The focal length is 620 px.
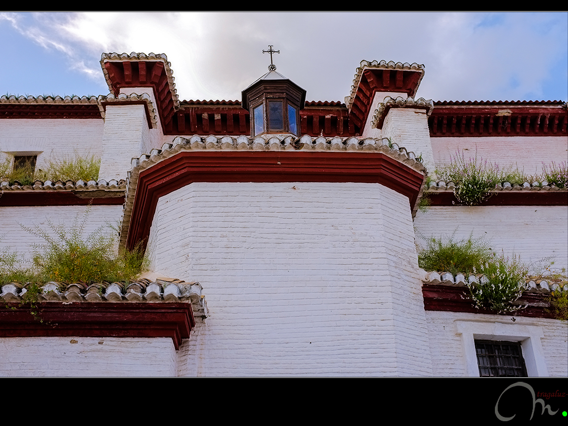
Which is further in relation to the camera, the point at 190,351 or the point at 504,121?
the point at 504,121

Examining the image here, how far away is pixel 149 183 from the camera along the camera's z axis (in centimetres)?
788

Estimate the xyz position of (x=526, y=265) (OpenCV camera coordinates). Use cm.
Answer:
(394, 86, 1002)

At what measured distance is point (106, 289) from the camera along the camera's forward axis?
595cm

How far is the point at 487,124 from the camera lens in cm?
1371

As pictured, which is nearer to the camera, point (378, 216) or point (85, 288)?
point (85, 288)

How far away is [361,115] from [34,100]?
7.25 meters

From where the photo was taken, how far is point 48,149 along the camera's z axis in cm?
1331

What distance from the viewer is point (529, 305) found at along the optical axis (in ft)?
24.7

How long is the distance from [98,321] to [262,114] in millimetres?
5001

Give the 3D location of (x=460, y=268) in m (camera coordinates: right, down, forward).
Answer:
(2.43, 0.77, 8.50)

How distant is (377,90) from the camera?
42.9ft

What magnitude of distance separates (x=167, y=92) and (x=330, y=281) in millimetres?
8007

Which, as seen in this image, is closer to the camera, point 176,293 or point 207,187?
point 176,293

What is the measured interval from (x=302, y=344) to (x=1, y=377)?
2.91 metres

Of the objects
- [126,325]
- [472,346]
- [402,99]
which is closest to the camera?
[126,325]

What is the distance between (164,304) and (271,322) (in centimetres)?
127

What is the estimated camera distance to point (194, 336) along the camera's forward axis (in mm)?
6420

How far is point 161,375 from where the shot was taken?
5716mm

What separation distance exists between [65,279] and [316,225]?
9.42 feet

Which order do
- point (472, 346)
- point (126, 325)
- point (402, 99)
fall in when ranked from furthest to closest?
point (402, 99)
point (472, 346)
point (126, 325)

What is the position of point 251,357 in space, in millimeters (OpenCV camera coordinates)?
(-335, 1498, 6396)

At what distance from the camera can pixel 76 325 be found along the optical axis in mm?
5839
